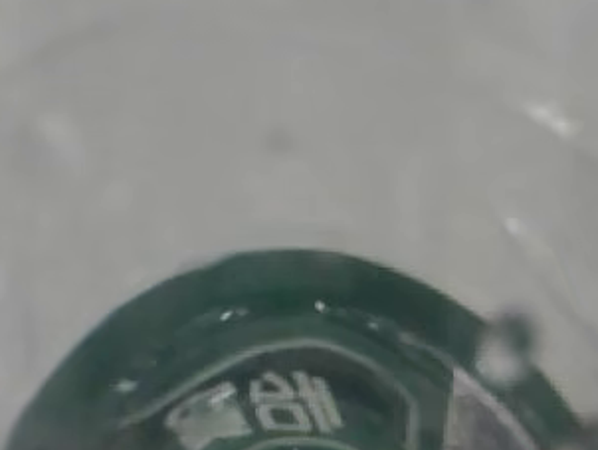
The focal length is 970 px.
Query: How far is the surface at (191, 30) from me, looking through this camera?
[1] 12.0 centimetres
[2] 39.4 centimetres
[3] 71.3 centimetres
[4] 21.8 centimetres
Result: [2]
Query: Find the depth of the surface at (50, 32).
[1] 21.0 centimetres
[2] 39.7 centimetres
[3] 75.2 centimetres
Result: [2]
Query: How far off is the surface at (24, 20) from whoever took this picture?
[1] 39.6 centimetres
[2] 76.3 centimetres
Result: [1]
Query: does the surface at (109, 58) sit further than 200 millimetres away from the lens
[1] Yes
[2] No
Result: [1]
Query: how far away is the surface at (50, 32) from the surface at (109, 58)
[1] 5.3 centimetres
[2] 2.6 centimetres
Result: [2]
